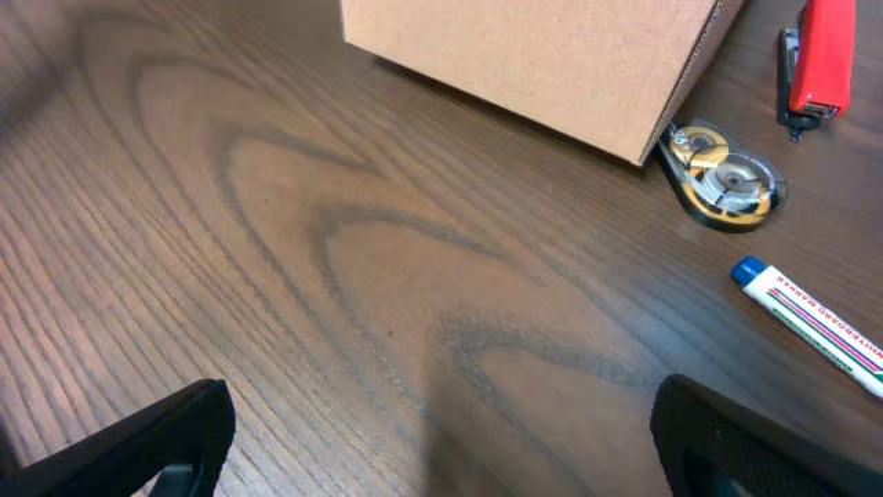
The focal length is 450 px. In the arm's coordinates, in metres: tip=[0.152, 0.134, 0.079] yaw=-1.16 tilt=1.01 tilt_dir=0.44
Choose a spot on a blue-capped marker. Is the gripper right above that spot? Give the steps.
Blue-capped marker: pixel (820, 326)
Going straight down, the gripper lands at: (449, 467)
Offset right in the picture ≈ 0.153 m
Offset up in the picture ≈ 0.050 m
Picture right, in the arm's axes = (cos(yaw), sin(yaw)) = (cos(-1.16), sin(-1.16)) = (0.399, -0.917)
Picture up, in the arm's axes = (-sin(yaw), cos(yaw)) = (0.917, 0.399)
Move = offset right × picture right + offset up × picture up = 0.153 × (0.399, -0.917) + 0.050 × (0.917, 0.399) = (0.107, -0.120) m
Target = tip + move = (0.152, 0.134) + (0.107, -0.120) = (0.259, 0.014) m
Length of the move = √(0.107² + (-0.120)²) = 0.161 m
Lined up (within 0.02 m)? 0.161 ≥ 0.02, so no
